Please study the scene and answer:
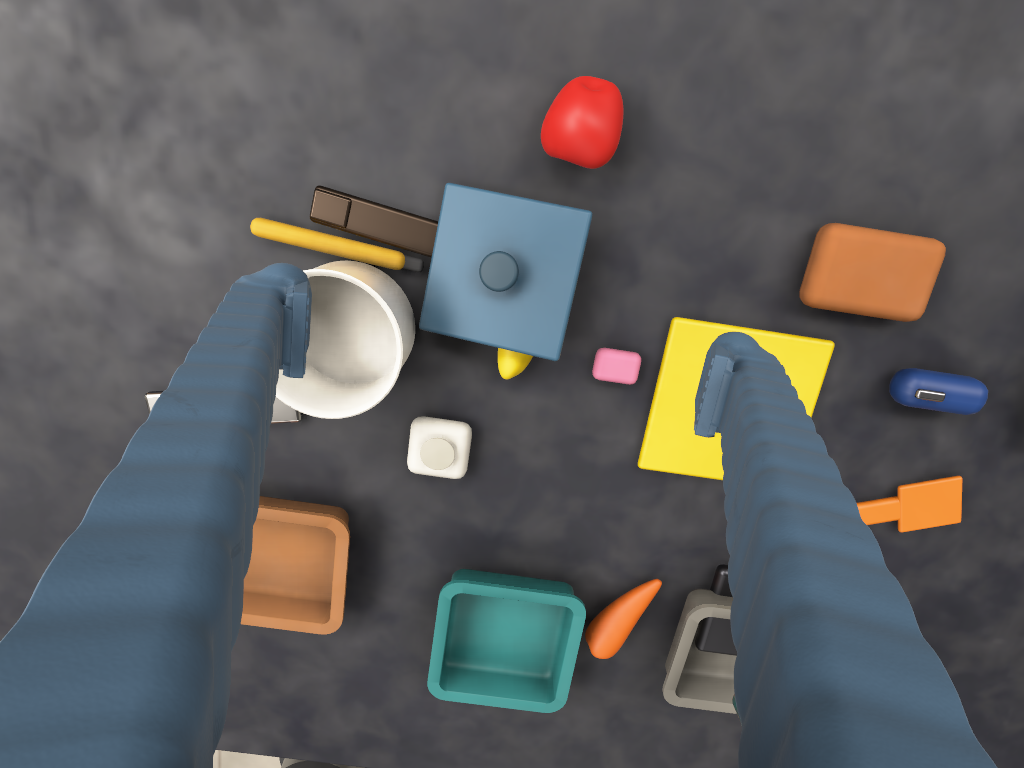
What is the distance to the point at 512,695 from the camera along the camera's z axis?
549 millimetres

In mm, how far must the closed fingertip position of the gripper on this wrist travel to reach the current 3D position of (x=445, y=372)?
193

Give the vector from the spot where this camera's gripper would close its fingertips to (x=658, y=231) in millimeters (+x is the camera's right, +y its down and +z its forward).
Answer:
(111, -94, 151)

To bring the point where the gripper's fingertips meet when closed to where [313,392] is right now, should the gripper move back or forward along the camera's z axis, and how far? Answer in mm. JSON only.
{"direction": "forward", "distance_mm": 147}

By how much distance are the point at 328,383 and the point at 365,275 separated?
3.96 inches

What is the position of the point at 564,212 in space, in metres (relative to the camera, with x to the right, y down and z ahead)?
(0.037, -0.119, 0.423)

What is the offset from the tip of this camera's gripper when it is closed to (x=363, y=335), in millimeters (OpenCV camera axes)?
(-115, -18, 174)

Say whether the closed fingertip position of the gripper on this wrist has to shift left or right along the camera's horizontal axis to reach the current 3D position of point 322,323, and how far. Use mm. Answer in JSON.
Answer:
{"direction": "left", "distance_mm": 146}

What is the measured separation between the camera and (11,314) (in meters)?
0.476

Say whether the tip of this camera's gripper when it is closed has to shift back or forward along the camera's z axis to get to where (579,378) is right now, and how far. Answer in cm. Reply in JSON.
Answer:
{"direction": "forward", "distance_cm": 18.6}

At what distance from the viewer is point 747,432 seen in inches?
7.23

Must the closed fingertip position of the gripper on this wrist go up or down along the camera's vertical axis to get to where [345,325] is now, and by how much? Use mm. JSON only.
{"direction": "up", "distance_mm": 26}

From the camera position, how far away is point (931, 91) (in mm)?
423

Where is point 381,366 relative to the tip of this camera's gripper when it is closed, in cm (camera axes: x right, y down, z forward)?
(-10.2, 0.6, 18.1)

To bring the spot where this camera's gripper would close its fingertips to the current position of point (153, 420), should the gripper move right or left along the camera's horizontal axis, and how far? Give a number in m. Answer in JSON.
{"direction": "left", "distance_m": 0.072}

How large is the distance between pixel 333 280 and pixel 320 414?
10.7 centimetres

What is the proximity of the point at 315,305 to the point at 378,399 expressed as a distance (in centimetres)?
10.5

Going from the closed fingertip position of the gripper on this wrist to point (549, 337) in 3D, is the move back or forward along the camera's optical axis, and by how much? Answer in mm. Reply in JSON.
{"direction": "forward", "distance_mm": 134}

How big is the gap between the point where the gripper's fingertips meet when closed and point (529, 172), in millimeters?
193

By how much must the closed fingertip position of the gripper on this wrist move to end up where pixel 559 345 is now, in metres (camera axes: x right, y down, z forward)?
(0.036, -0.008, 0.133)
